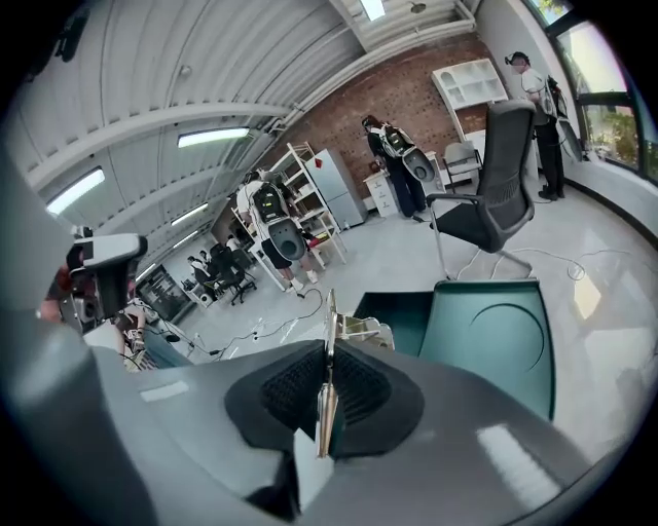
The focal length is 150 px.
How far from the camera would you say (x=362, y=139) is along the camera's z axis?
2.39 metres

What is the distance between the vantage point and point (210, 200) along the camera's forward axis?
12.961 ft

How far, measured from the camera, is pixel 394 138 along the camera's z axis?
1.43 meters

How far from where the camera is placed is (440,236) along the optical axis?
1.41 m

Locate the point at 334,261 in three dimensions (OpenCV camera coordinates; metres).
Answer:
(0.072, -0.008, 2.195)

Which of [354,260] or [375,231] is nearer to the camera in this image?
[354,260]

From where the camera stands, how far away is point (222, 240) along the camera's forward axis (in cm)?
532.4

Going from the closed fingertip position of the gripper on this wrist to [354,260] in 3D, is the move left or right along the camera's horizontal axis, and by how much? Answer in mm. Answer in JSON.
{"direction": "right", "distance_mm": 320}

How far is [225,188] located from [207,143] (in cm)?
236.8

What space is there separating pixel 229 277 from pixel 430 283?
3141 millimetres

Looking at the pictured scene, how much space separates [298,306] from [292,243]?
2.352 feet

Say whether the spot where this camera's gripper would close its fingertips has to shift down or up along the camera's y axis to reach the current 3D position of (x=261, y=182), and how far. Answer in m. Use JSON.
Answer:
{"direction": "up", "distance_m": 0.895}

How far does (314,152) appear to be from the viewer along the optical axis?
9.453 ft

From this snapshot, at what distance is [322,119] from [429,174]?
236.3cm

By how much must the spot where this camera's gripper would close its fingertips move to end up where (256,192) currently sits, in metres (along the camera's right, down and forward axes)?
(-0.699, -0.725, 1.232)

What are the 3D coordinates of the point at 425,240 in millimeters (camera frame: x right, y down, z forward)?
(1028, -228, 1502)

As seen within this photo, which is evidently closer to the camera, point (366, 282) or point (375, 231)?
point (366, 282)

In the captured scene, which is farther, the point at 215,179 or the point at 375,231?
the point at 215,179

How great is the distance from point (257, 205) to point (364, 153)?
2358 mm

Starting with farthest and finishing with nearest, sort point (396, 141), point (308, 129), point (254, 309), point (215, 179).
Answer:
point (215, 179), point (308, 129), point (254, 309), point (396, 141)

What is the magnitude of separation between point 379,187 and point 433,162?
3.037 feet

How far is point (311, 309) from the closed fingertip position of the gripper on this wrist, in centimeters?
153.9

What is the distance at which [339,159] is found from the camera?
257.6 cm

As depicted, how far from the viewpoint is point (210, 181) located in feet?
10.58

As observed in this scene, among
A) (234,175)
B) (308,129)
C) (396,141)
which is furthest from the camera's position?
(234,175)

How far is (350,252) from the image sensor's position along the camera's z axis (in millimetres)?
2200

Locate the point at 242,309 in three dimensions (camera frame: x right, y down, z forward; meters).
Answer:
(-1.559, 0.853, 2.478)
